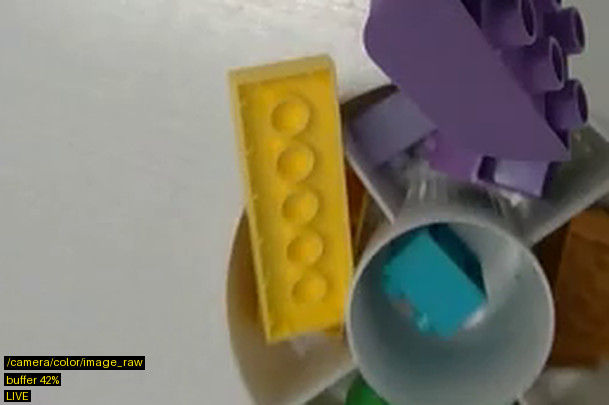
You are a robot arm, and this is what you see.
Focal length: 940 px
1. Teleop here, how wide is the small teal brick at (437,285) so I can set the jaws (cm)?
3.7 cm
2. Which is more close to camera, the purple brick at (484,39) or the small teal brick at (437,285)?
the purple brick
